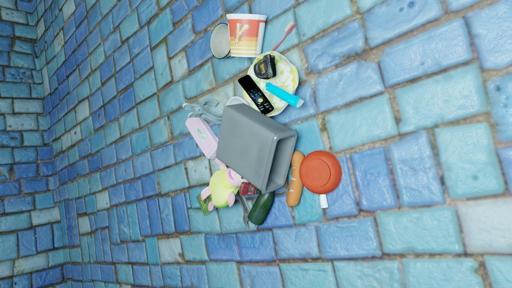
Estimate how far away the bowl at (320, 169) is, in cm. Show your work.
Endpoints: (320, 150), (320, 194)
Actual span ≈ 12.0 cm
Apparent span = 194 - 150 = 44 px
Focal length ≈ 370 px
Distance = focal length × actual span / apparent span = 370 × 12.0 / 44 = 100.9 cm
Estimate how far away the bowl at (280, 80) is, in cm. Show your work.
Endpoints: (284, 56), (253, 108)
Actual span ≈ 18.1 cm
Apparent span = √((284 - 253)² + (108 - 56)²) = 61 px
Distance = focal length × actual span / apparent span = 370 × 18.1 / 61 = 109.8 cm
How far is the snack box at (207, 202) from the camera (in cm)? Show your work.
Endpoints: (200, 192), (209, 214)
Actual span ≈ 8.7 cm
Apparent span = √((209 - 200)² + (214 - 192)²) = 24 px
Distance = focal length × actual span / apparent span = 370 × 8.7 / 24 = 134.1 cm
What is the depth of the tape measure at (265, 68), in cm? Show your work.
Endpoints: (266, 54), (266, 79)
Actual span ≈ 7.2 cm
Apparent span = 79 - 54 = 25 px
Distance = focal length × actual span / apparent span = 370 × 7.2 / 25 = 106.6 cm
